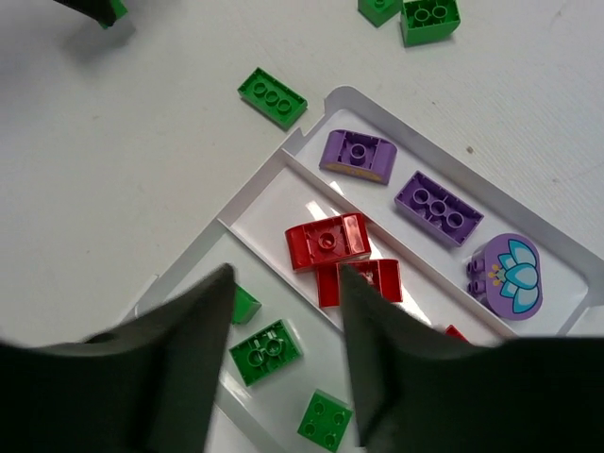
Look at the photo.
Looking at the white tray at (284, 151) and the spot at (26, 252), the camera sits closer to the white tray at (284, 151).
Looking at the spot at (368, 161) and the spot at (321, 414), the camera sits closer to the spot at (321, 414).
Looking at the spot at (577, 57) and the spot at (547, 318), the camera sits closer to the spot at (547, 318).
